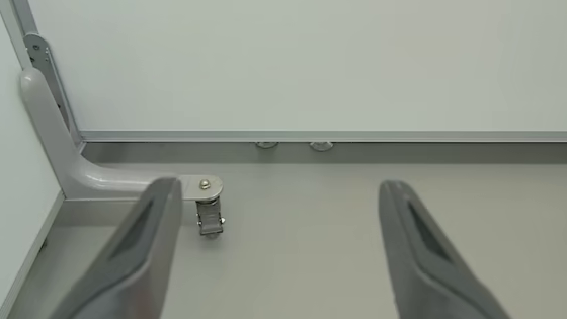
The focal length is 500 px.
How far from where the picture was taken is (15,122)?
1.742ft

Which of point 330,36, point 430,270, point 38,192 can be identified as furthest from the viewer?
point 330,36

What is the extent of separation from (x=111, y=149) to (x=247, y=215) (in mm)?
286

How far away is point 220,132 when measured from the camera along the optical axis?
74.5 centimetres

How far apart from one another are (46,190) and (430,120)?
1.759 feet

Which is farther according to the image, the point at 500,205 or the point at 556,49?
the point at 500,205

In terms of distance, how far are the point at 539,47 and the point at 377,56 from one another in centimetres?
21.2

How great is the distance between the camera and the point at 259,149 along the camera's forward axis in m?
0.842

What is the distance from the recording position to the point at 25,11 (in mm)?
617

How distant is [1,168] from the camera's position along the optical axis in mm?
504

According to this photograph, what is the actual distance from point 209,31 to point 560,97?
0.500 metres

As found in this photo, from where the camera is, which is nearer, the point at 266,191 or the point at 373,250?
the point at 373,250

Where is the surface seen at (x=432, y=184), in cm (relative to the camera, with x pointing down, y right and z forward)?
(3.8, 23.3, 77.4)

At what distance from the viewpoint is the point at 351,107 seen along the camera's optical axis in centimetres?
71.9

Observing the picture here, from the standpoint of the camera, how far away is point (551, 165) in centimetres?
81.0

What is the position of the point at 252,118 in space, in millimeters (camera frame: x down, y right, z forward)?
(-61, -44, 730)

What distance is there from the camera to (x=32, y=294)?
62.1 cm

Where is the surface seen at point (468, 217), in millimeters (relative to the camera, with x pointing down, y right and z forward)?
(83, 268, 722)

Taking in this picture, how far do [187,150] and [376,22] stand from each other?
382mm

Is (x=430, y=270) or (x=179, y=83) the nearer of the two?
(x=430, y=270)

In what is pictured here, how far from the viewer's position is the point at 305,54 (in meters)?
0.664

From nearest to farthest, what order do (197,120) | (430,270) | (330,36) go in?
(430,270), (330,36), (197,120)

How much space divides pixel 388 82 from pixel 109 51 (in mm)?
383
